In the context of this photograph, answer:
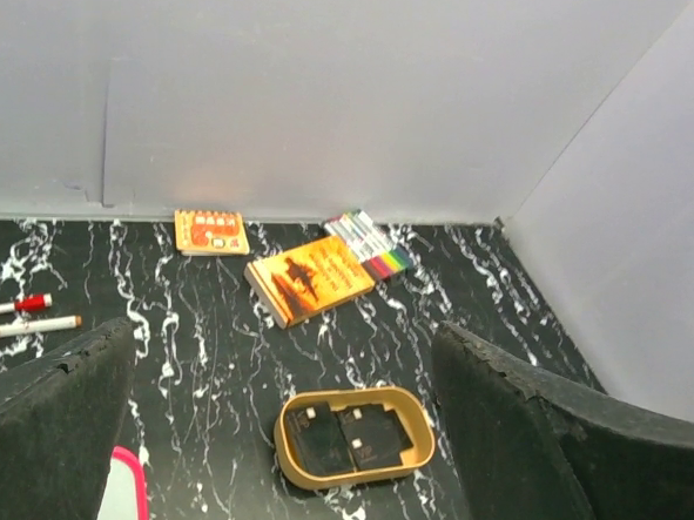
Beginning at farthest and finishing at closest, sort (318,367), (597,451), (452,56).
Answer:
(452,56) → (318,367) → (597,451)

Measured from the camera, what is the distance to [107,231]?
0.69 meters

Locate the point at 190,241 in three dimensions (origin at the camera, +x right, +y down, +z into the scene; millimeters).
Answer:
(-230, -28, 727)

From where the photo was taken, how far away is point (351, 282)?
77.8 cm

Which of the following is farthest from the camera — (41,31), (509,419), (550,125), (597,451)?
(550,125)

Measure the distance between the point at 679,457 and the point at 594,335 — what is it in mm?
943

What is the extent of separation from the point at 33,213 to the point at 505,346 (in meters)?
0.74

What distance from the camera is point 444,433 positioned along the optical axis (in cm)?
68.5

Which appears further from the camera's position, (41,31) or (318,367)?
(318,367)

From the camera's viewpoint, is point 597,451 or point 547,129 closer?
point 597,451

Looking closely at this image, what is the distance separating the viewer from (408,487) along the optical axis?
2.017 feet

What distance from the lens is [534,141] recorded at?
936 mm

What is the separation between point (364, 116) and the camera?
767 mm

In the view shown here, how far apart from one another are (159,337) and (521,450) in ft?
1.93

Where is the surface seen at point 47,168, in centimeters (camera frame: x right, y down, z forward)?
(-40.3, -12.4, 64.2)

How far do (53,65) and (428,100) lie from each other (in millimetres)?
515

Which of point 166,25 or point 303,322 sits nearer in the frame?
point 166,25

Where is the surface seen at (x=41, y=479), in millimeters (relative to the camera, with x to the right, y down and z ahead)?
(-57, 41, 87)

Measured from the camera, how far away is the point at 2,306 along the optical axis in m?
0.56

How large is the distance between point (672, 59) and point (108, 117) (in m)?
0.82

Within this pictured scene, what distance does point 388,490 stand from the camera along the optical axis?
602mm

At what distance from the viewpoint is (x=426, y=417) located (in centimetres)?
64.2
